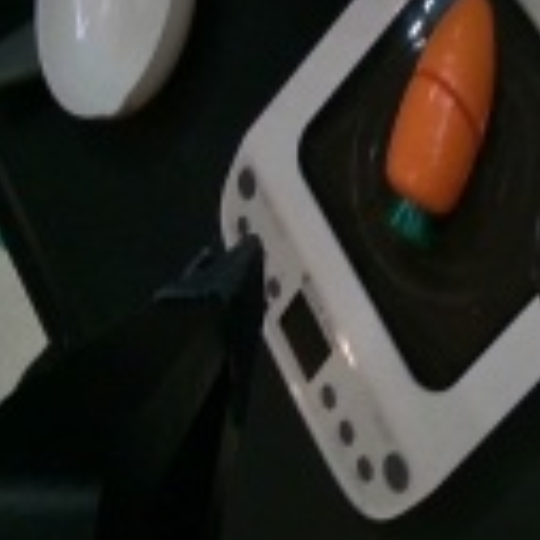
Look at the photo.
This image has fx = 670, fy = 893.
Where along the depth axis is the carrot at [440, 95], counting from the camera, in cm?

26.5

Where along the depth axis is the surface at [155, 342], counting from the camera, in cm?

10.3

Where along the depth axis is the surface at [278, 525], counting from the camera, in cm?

34.0

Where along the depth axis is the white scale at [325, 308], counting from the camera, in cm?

31.2

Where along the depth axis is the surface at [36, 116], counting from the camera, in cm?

45.8

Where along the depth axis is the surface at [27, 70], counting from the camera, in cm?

43.7

